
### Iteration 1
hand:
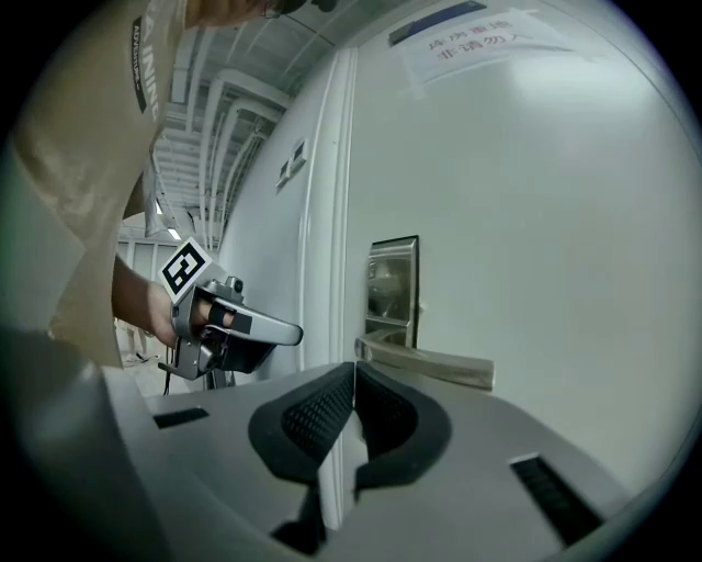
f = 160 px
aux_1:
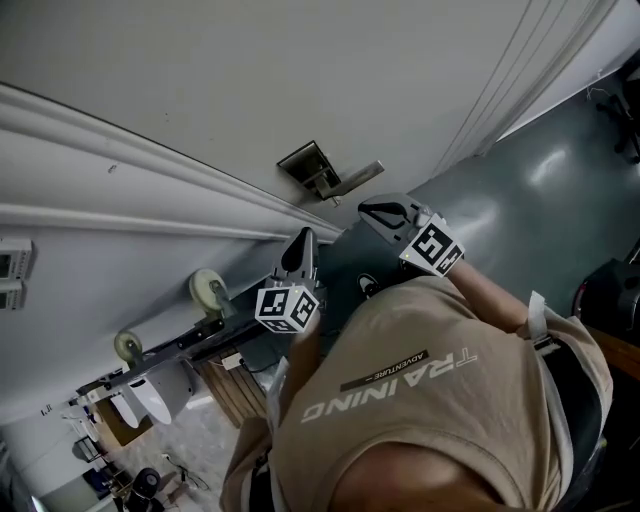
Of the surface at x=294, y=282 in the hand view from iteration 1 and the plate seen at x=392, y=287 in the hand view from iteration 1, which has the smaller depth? The plate seen at x=392, y=287 in the hand view from iteration 1

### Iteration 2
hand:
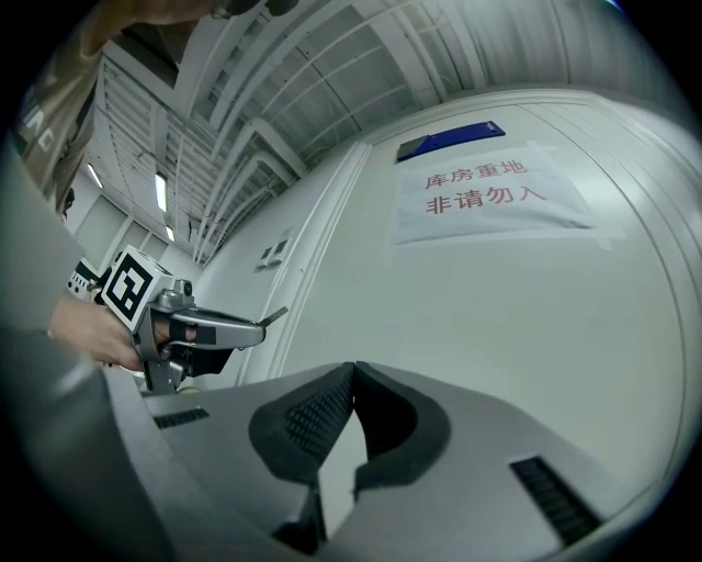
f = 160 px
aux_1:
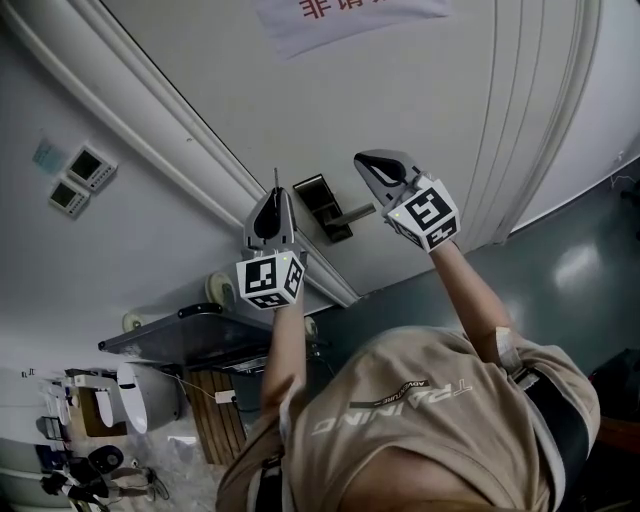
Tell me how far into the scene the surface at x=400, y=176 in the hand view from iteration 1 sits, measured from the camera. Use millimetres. Approximately 208 millimetres
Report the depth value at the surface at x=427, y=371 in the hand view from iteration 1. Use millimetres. Approximately 108 millimetres
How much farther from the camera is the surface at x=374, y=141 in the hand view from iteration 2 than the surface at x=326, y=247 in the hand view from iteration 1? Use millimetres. 290 millimetres
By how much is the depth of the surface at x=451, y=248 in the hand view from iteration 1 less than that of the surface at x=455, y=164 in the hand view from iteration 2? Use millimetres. 102 millimetres
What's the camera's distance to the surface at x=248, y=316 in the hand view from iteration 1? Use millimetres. Approximately 155 millimetres
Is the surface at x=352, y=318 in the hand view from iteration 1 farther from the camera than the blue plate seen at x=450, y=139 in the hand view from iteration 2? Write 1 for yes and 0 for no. 0
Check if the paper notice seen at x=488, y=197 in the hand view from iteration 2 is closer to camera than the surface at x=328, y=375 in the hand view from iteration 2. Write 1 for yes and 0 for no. 0
